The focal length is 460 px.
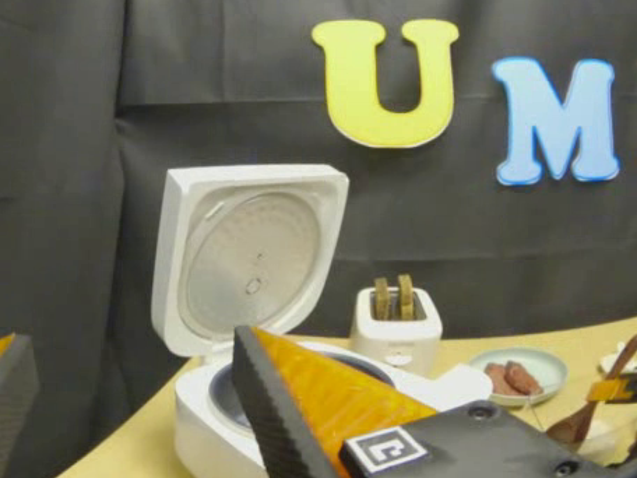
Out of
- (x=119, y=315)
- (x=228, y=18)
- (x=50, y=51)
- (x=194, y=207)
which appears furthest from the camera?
(x=119, y=315)

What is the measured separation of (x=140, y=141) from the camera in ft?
3.59

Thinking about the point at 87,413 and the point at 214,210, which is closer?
the point at 214,210

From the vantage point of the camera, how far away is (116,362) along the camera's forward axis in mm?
1206

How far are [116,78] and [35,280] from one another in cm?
68.6

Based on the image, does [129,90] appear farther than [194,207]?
Yes

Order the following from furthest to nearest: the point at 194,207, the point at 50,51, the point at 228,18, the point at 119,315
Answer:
the point at 119,315 > the point at 228,18 > the point at 50,51 > the point at 194,207

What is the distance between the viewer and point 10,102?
71.5 cm

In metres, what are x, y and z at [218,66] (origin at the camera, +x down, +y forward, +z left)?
(-0.501, 1.047, 0.239)

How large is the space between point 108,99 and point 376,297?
91.2cm

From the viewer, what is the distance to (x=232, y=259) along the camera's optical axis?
1.714ft

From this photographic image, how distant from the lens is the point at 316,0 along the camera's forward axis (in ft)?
3.27

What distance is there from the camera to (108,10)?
3.300 feet

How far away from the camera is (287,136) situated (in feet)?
3.44

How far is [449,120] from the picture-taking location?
3.305 feet

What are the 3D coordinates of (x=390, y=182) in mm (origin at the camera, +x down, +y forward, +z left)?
(-139, 1045, -173)

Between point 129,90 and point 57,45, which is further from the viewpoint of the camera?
point 129,90

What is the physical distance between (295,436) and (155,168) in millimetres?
1115

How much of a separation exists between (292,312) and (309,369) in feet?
1.69

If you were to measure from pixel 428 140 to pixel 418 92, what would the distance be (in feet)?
0.41

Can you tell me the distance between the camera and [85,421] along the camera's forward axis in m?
1.09

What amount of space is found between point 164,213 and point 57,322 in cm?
72.8

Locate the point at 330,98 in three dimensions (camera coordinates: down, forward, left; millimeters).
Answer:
(-364, 1015, -41)
